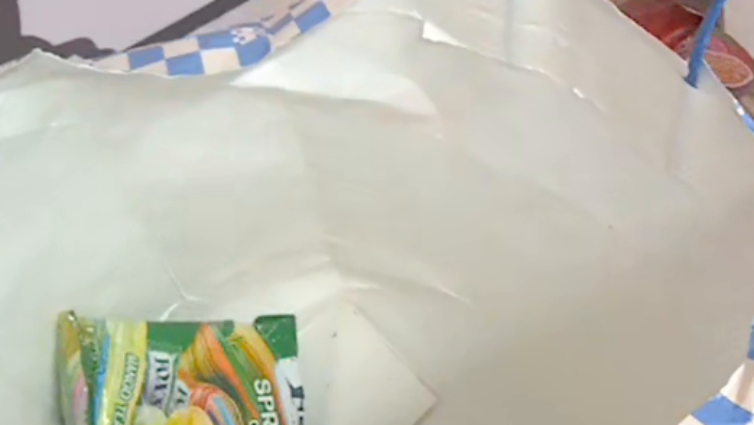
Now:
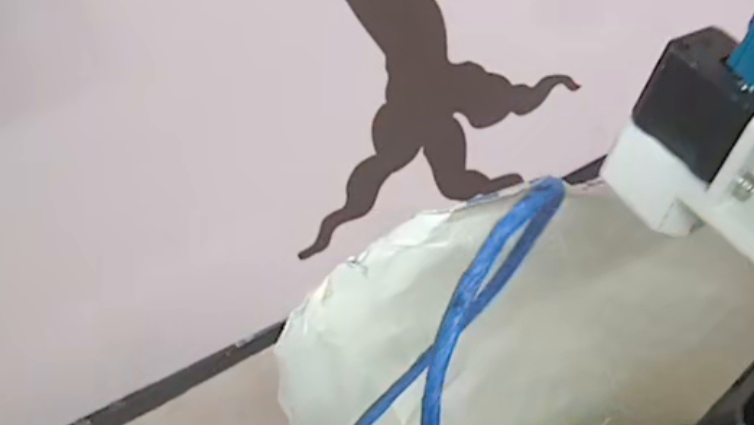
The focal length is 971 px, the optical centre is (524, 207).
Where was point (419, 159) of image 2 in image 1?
out of view
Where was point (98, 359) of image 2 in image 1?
out of view
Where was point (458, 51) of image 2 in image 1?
out of view
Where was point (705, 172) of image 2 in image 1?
moved
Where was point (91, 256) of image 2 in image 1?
out of view
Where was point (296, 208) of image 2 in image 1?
out of view
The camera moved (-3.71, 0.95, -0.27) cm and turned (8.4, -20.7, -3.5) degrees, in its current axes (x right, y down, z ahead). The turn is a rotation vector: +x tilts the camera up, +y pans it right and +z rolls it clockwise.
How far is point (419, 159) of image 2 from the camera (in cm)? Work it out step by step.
In image 1: out of view, so can't triangulate
Depth by eye ~ 75.7 cm
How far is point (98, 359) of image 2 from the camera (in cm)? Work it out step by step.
In image 1: out of view, so can't triangulate
Depth by eye ~ 70.7 cm
